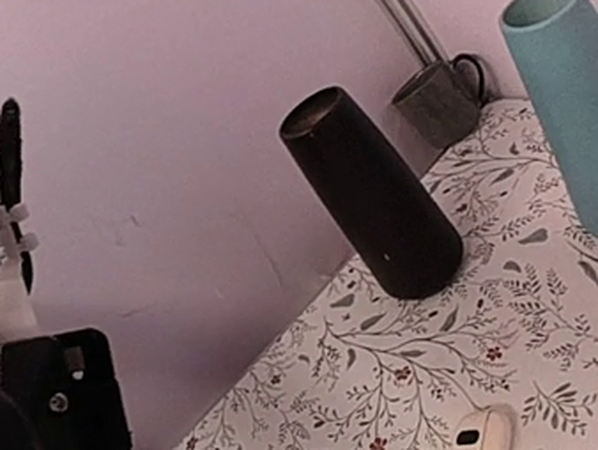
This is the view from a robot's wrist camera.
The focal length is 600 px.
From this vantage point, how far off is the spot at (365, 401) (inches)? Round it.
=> I'd estimate 21in.
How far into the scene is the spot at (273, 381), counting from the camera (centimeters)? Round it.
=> It's 64cm away.
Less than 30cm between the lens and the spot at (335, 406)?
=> No.
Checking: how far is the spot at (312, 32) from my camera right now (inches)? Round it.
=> Maybe 29in.
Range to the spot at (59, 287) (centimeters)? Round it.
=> Somewhere near 64cm.
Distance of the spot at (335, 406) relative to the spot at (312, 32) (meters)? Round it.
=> It's about 0.45m.
